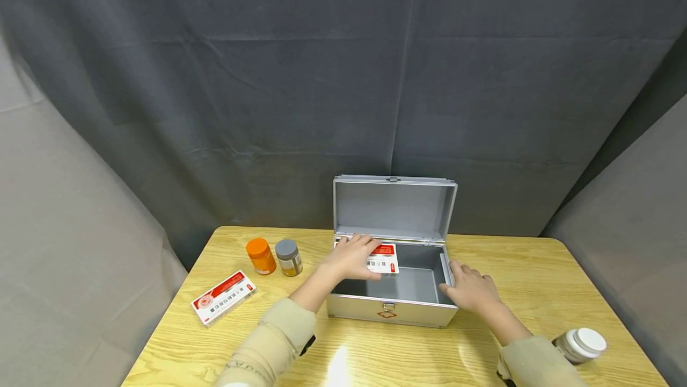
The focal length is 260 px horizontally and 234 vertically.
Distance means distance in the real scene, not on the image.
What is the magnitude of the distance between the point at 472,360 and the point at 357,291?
0.264 m

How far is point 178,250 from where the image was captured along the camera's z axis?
0.795 m

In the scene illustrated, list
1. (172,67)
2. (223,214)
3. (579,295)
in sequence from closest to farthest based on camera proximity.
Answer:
(172,67) → (579,295) → (223,214)

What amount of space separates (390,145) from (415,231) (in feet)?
0.770

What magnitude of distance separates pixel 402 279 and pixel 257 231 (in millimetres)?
453

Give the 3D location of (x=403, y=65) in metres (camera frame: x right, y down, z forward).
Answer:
(0.116, -0.238, 0.444)

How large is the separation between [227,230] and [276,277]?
0.862 ft

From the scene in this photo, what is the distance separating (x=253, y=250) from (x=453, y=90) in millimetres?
571

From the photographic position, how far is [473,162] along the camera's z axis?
23.37 inches

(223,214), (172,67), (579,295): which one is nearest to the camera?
(172,67)

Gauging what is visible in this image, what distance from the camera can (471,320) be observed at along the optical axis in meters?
0.556

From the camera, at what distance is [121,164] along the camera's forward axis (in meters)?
0.550

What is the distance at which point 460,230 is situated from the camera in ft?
2.424

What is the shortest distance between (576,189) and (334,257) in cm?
64.2

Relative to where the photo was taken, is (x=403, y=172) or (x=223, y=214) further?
(x=223, y=214)

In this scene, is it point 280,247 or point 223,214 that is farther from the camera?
point 223,214

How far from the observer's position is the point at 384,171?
594mm

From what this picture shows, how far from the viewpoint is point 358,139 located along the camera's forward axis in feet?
1.835

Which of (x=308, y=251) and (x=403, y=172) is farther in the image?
(x=308, y=251)

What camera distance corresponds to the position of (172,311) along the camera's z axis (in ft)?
2.031

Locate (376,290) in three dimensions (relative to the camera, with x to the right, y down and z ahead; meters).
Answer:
(0.099, 0.257, 0.623)

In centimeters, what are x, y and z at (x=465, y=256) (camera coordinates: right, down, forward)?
(34.6, 18.6, 69.3)

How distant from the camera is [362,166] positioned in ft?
1.971
